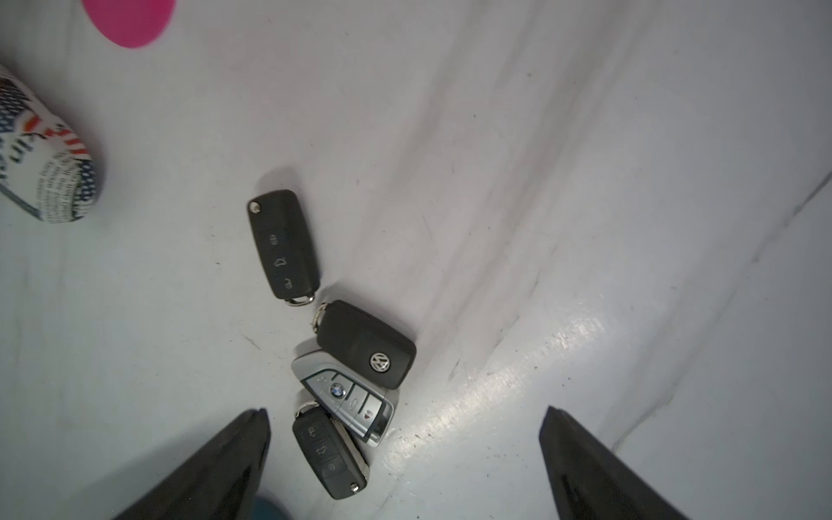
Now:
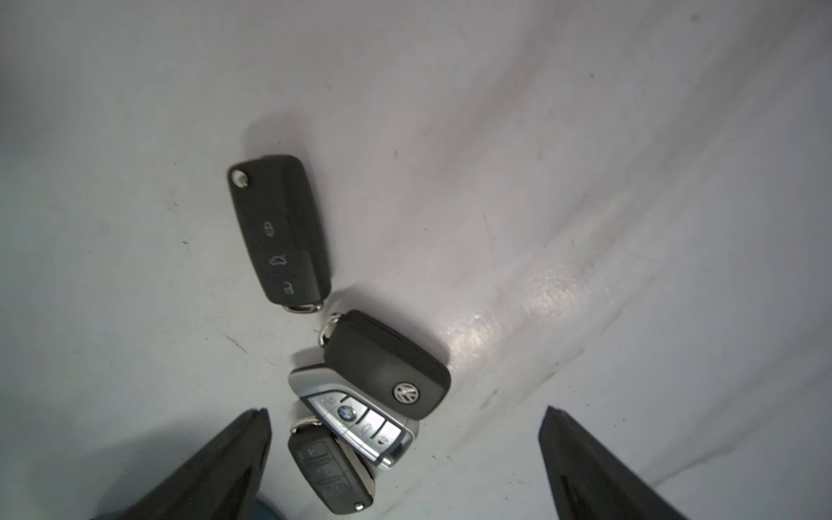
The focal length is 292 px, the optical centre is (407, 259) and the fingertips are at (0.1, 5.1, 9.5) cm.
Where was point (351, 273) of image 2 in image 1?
[334, 272]
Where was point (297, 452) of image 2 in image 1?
[299, 433]
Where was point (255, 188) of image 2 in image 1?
[264, 211]
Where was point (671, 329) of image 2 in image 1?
[582, 289]
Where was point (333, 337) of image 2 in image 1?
[322, 323]
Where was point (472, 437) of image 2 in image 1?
[445, 410]
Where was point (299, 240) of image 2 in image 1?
[294, 245]
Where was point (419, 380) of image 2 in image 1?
[389, 349]
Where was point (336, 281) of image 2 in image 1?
[324, 280]
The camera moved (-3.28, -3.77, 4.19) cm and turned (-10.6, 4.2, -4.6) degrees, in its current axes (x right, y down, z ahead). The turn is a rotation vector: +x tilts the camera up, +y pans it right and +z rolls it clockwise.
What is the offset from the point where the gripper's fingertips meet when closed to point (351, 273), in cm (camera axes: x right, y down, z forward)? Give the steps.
Match in image 1: (334, 272)
Lens distortion: small
With the camera's turn undone = (334, 272) rotated by (10.6, -4.2, 4.6) degrees = (311, 210)
Parallax in y = 210 - 273 = -63 px
Pixels from centre = 210 - 259 = -49 px
Depth = (focal length × move down - pixels from centre × move ahead) / parallax = (292 × (-3.77) - (-49) × 4.19) / (-63) = (-1100.84 - (-205.31)) / (-63) = -895.53 / (-63) = 14.2 cm
Right of the camera = (x - centre x) × depth / focal length = (351 - 407) × 14.2 / 292 = -2.7 cm
Down from the camera = (y - centre y) × depth / focal length = (273 - 259) × 14.2 / 292 = 0.7 cm
Offset = (right, down, depth) - fingertips = (-2.7, 0.7, 14.2) - (0.1, 5.1, 9.5) = (-2.8, -4.4, 4.7) cm
Would the fingertips close on that exact spot? no
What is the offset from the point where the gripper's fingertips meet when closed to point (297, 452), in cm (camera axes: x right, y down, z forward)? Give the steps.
Match in image 1: (299, 433)
Lens distortion: small
With the camera's turn undone = (299, 433) rotated by (10.6, -4.2, 4.6) degrees = (273, 361)
Parallax in y = 361 - 452 = -91 px
Pixels from centre = 361 - 259 = 102 px
Depth = (focal length × move down - pixels from centre × move ahead) / parallax = (292 × (-3.77) - 102 × 4.19) / (-91) = (-1100.84 - 427.38) / (-91) = -1528.22 / (-91) = 16.8 cm
Right of the camera ≈ -6.3 cm
Down from the camera ≈ 10.4 cm
Offset = (right, down, depth) - fingertips = (-6.3, 10.4, 16.8) - (0.1, 5.1, 9.5) = (-6.4, 5.3, 7.3) cm
Would the fingertips close on that exact spot? no
